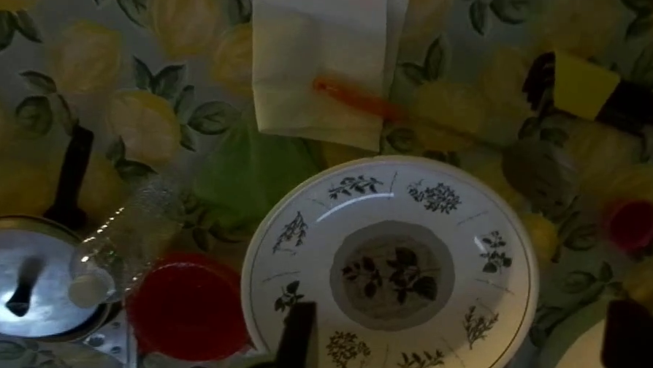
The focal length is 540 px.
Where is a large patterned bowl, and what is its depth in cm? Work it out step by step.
Location: (396, 354)
Edge pixels: (274, 207), (514, 355)
Size in pixels = sqrt((514 - 274)^2 + (355 - 207)^2) = 282 px
Actual size: about 32.4 cm
Distance = focal length * actual size / size in pixels = 540 * 32.4 / 282 = 62.0 cm
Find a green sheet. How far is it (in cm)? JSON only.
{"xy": [250, 174], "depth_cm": 59.6}
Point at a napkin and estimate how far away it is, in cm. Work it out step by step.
Location: (321, 50)
Edge pixels: (253, 66), (389, 69)
Size in pixels = sqrt((389 - 253)^2 + (69 - 66)^2) = 136 px
Actual size: about 13.6 cm
Distance = focal length * actual size / size in pixels = 540 * 13.6 / 136 = 54.0 cm
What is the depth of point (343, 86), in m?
0.545
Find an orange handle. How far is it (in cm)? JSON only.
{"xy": [361, 98], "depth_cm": 54.7}
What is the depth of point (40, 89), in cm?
56.0
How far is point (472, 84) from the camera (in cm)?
55.2
